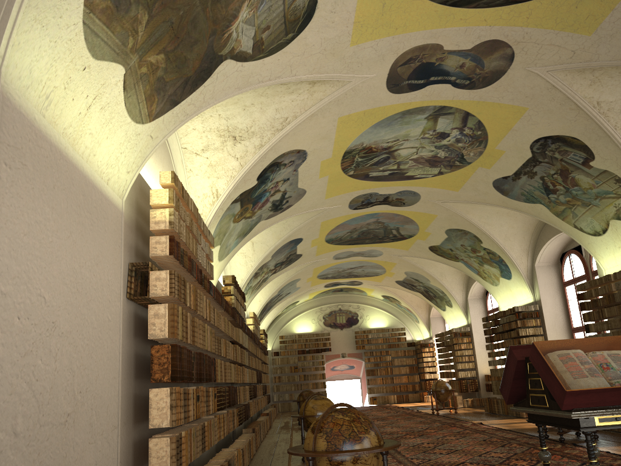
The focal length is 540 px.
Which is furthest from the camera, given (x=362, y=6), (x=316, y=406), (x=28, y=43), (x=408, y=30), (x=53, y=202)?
(x=316, y=406)

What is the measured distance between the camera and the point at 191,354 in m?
8.31

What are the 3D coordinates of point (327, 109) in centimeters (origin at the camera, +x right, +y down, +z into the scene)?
(34, -276, 1108)

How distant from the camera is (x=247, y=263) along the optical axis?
19.1 meters

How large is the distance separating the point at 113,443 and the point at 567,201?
1311 cm

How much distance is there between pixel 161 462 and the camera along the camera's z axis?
676cm

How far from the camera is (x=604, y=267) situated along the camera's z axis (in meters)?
15.2

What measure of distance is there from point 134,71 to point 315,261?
19480 mm

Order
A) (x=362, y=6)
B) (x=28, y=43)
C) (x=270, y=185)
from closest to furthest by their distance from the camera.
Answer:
1. (x=28, y=43)
2. (x=362, y=6)
3. (x=270, y=185)

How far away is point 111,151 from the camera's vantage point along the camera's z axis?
6.41m

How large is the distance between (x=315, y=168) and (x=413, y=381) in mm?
24673

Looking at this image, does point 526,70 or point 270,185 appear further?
point 270,185

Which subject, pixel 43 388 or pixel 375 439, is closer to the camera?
pixel 43 388

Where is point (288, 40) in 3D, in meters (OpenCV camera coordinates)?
(-0.33, -3.11, 8.23)

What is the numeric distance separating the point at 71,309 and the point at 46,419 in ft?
3.53

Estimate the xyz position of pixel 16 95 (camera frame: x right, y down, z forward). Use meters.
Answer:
(-2.39, -1.20, 4.37)

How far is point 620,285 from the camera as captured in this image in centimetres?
1323

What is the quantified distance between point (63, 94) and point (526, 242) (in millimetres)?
17651

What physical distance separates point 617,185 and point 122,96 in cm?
1169

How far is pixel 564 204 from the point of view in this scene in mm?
14925

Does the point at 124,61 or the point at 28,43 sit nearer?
the point at 28,43

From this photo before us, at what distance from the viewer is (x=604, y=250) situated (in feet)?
48.8

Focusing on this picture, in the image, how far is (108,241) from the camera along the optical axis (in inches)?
253
